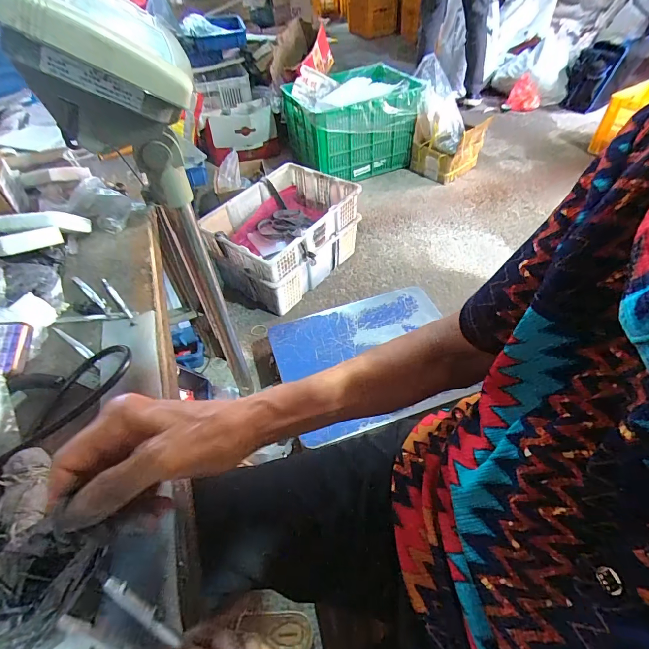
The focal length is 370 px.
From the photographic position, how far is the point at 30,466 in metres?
0.281

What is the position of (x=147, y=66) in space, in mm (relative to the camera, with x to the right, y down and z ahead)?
(-163, -237, 341)

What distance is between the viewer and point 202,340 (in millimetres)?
1165

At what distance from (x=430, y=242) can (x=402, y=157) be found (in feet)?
2.285

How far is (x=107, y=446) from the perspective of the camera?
0.207 m

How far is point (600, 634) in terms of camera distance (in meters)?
0.184

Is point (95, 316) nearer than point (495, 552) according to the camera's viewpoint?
No

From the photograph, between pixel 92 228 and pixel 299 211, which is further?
pixel 299 211

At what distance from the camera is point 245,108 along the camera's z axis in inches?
99.35

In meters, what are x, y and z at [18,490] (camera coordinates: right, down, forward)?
(-0.223, 0.121, 0.271)

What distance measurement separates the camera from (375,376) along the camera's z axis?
29.5 centimetres

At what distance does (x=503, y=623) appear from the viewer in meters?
0.209

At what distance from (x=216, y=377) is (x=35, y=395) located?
82.4 centimetres

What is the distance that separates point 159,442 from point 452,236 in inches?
63.36

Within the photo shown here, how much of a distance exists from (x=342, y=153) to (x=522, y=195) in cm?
92.1

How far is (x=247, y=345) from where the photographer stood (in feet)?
4.195

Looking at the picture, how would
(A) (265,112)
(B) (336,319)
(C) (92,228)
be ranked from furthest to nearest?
(A) (265,112)
(B) (336,319)
(C) (92,228)

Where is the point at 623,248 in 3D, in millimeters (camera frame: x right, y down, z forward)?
(147, -37, 182)

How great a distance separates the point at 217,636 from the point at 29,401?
28.0cm

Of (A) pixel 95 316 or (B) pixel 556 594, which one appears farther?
(A) pixel 95 316

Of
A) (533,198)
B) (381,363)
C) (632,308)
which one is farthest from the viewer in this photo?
(533,198)

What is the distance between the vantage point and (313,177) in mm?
1498

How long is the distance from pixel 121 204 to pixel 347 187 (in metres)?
1.011
